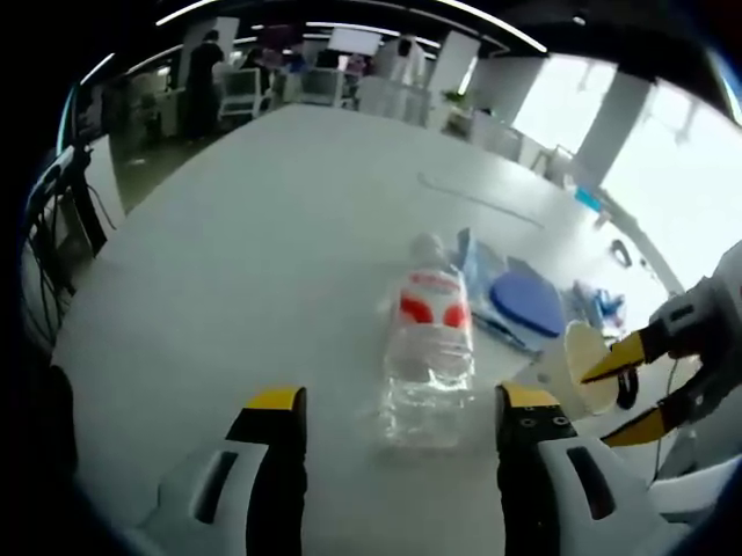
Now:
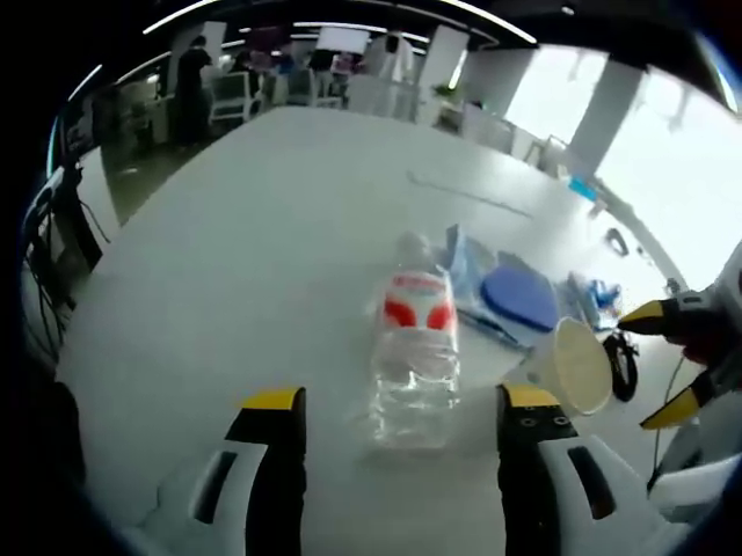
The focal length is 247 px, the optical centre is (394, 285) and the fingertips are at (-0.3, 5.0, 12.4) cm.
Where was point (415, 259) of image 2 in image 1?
[430, 258]
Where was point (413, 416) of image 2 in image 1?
[424, 415]
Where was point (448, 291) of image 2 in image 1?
[462, 291]
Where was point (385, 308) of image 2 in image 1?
[401, 305]
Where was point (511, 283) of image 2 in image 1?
[520, 288]
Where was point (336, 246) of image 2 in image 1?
[348, 243]
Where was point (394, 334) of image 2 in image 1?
[408, 331]
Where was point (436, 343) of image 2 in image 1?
[451, 341]
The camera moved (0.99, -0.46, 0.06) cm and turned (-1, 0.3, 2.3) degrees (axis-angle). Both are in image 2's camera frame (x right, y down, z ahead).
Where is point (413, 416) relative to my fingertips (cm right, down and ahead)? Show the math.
In image 1: (424, 415)
Lens distortion: too large to triangulate
Estimated depth ≈ 15.5 cm
Right of the camera ≈ 1.3 cm
Down from the camera ≈ 9.2 cm
Offset = (right, down, depth) − fingertips = (1.3, 9.2, 15.5) − (-0.3, 5.0, 12.4) = (1.6, 4.2, 3.1) cm
Is that point where the fingertips would close? no
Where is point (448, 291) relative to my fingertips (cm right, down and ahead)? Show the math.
In image 1: (462, 291)
Lens distortion: too large to triangulate
Estimated depth ≈ 16.7 cm
Right of the camera = (x − centre x) × depth ÷ focal length = (448 − 394) × 16.7 ÷ 247 = 3.7 cm
Down from the camera = (y − centre y) × depth ÷ focal length = (291 − 285) × 16.7 ÷ 247 = 0.4 cm
Offset = (right, down, depth) − fingertips = (3.7, 0.4, 16.7) − (-0.3, 5.0, 12.4) = (4.0, -4.6, 4.3) cm
Is that point where the fingertips would close? no
